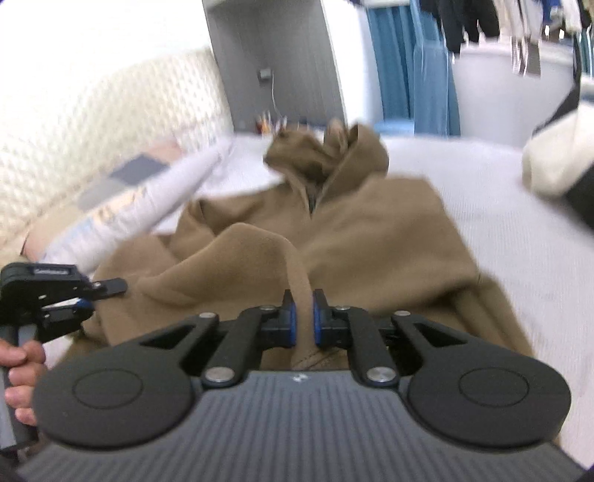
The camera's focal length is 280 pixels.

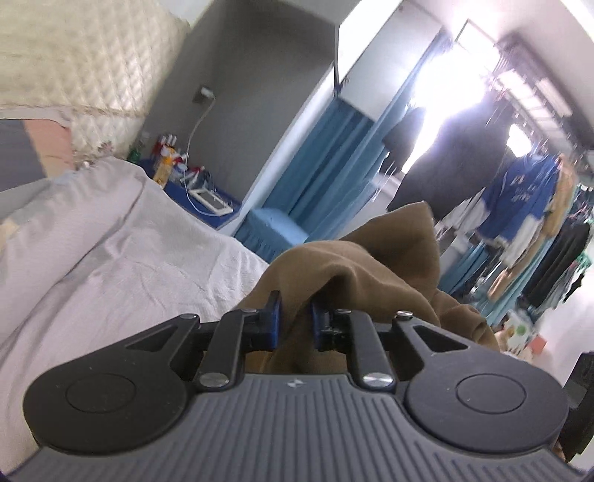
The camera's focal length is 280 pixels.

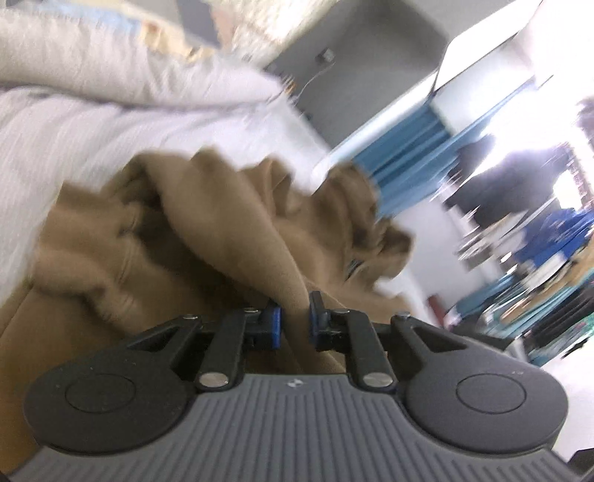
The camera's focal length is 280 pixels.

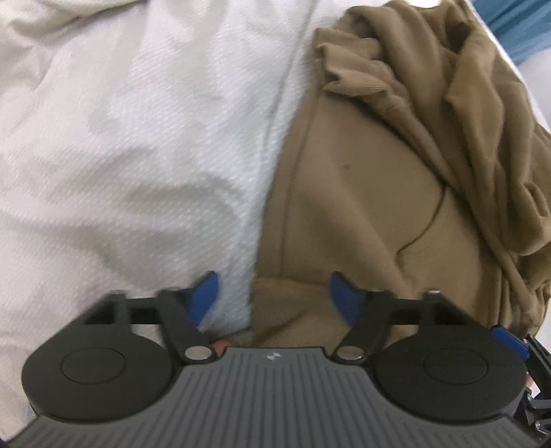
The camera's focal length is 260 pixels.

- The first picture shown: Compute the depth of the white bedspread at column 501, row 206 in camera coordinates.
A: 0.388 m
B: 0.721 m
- A
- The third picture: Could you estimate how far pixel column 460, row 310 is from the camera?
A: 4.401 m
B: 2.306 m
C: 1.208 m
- B
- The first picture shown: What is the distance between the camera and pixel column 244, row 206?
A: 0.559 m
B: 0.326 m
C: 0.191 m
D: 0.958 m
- A
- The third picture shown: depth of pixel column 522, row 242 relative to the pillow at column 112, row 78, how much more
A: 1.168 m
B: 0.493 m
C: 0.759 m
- A
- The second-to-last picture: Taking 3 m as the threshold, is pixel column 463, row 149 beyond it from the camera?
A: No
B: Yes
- A
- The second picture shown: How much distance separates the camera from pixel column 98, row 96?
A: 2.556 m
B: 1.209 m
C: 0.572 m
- C
